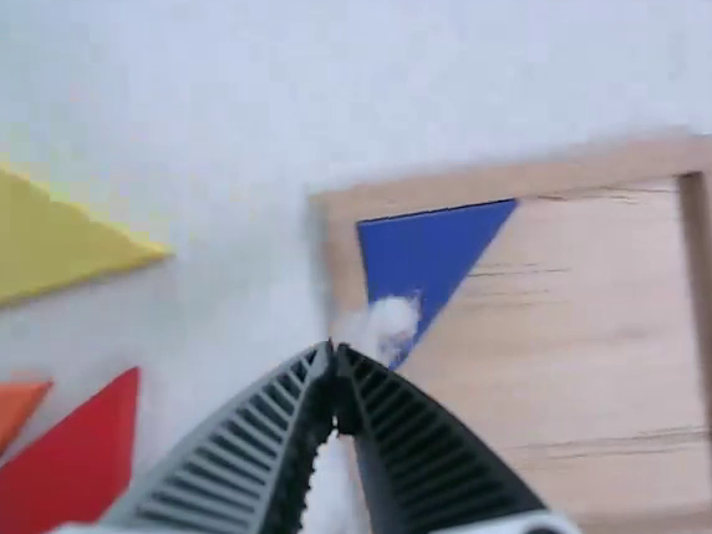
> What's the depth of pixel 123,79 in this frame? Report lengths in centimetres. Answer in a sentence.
The camera is 18.2 centimetres from pixel 123,79.
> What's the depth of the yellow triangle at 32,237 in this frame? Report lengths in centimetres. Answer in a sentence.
The camera is 17.9 centimetres from the yellow triangle at 32,237.
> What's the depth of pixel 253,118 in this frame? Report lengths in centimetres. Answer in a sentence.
The camera is 18.0 centimetres from pixel 253,118.
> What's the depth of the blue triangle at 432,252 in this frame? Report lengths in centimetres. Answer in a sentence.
The camera is 16.7 centimetres from the blue triangle at 432,252.
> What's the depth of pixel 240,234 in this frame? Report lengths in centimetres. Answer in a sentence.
The camera is 18.1 centimetres from pixel 240,234.
